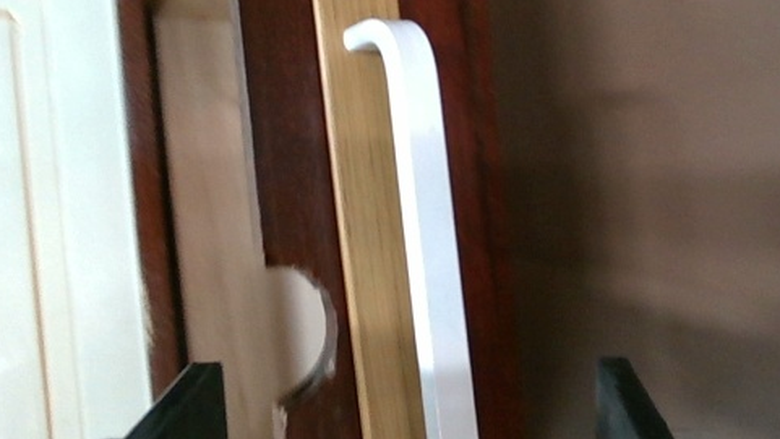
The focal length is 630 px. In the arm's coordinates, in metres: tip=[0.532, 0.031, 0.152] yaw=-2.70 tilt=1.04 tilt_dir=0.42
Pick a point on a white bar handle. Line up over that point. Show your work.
White bar handle: pixel (424, 274)
Going straight down, the gripper lands at: (448, 326)
Offset right in the picture ≈ -0.007 m
Offset up in the picture ≈ 0.012 m
Picture right, in the arm's axes = (cos(yaw), sin(yaw)) = (cos(-2.70), sin(-2.70)) = (-0.904, -0.427)
Picture up, in the arm's axes = (-sin(yaw), cos(yaw)) = (0.427, -0.904)
Move = offset right × picture right + offset up × picture up = -0.007 × (-0.904, -0.427) + 0.012 × (0.427, -0.904) = (0.011, -0.008) m
Goal = tip + move = (0.532, 0.031) + (0.011, -0.008) = (0.543, 0.023) m
Distance to move = √(0.011² + (-0.008)²) = 0.014 m
Lined up before the move (within 0.02 m)? 0.014 < 0.02, so yes
